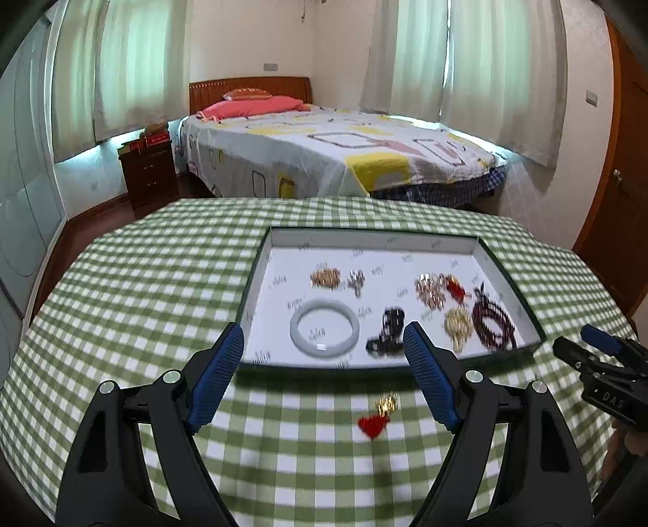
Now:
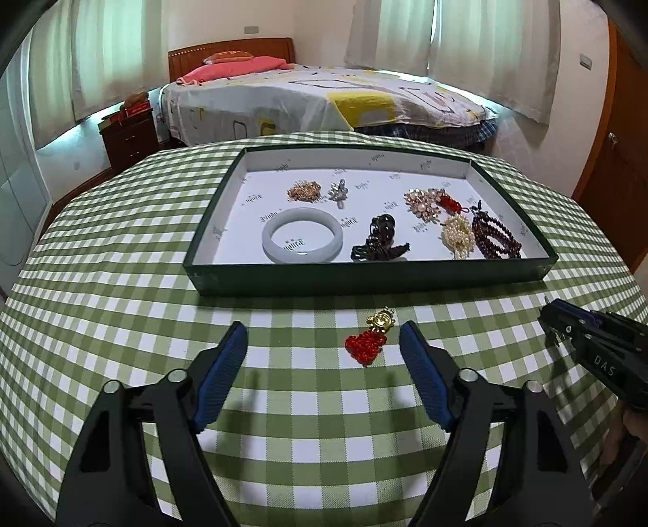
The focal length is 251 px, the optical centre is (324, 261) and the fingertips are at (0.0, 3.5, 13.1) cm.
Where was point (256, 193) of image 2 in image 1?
[281, 275]
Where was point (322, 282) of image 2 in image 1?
[341, 374]
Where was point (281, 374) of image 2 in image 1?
[307, 445]
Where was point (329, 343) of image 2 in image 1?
[345, 421]
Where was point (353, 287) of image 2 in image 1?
[366, 378]
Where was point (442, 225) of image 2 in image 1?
[445, 316]
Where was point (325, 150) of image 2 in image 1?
[344, 233]
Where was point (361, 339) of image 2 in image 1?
[370, 420]
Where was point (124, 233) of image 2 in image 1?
[156, 298]
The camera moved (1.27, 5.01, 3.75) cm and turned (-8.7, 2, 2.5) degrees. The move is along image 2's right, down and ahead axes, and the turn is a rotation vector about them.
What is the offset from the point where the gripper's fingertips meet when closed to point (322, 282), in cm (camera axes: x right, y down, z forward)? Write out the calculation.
Same point in image 1: (341, 374)
Lens distortion: too large to triangulate
Depth ≈ 16.4 cm
Right of the camera = (x - centre x) · depth / focal length = (322 - 324) · 16.4 / 251 = -0.1 cm
Down from the camera = (y - centre y) · depth / focal length = (282 - 261) · 16.4 / 251 = 1.4 cm
From the fingertips = (right, down, depth) - fingertips = (-0.1, 1.4, 16.4) - (0.0, 3.5, 13.1) = (-0.1, -2.1, 3.3) cm
Is that point where the fingertips would close? no
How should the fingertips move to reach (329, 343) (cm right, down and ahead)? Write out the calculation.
Same point in image 1: (345, 421)
Lens distortion: too large to triangulate
Depth ≈ 15.3 cm
Right of the camera = (x - centre x) · depth / focal length = (329 - 324) · 15.3 / 251 = 0.3 cm
Down from the camera = (y - centre y) · depth / focal length = (343 - 261) · 15.3 / 251 = 5.0 cm
From the fingertips = (right, down, depth) - fingertips = (0.3, 5.0, 15.3) - (0.0, 3.5, 13.1) = (0.3, 1.5, 2.2) cm
Is that point where the fingertips would close? no
